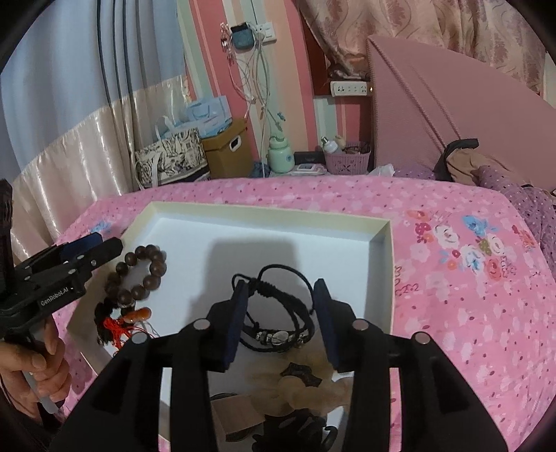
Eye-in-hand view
Prompt: Which one's nearer, the surface at column 428, row 198 or the surface at column 361, row 329? Format: JSON
Response: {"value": "surface at column 361, row 329"}

Prompt: the surface at column 177, row 263 further than 100 millimetres from cam
Format: JSON
Response: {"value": true}

Prompt: Is the surface at column 432, row 208 at a shallower depth than the surface at column 427, row 102? Format: JSON
Response: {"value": true}

